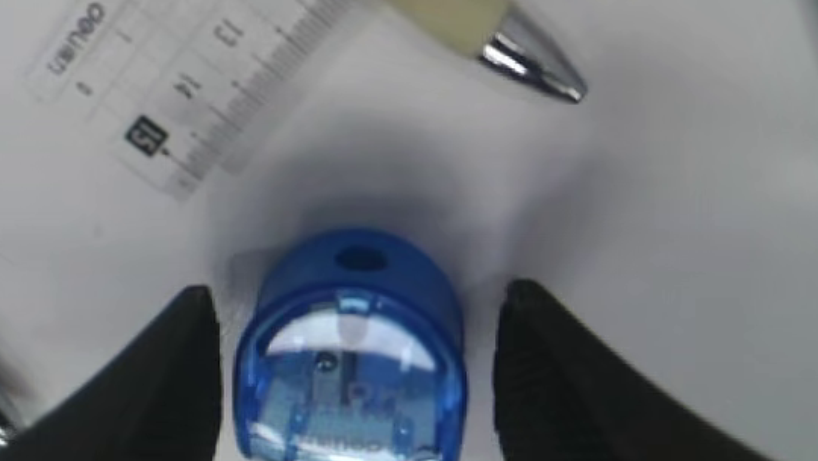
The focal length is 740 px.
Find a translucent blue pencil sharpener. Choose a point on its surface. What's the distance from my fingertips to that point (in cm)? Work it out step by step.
Where the fingertips would meet: pixel (351, 304), depth ≈ 12.1 cm
Translucent blue pencil sharpener: pixel (352, 364), depth ≈ 11.3 cm
Ahead = object depth - fingertip depth = 11.3 - 12.1 = -0.8 cm
Right of the fingertips ≈ 0.0 cm
Down from the fingertips ≈ 0.7 cm
Straight-line distance = √(ahead² + right² + down²) = √((-0.8)² + 0.0² + 0.7²) = 1.1 cm
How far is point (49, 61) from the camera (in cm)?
10.5
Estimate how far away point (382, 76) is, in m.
0.113
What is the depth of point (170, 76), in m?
0.104
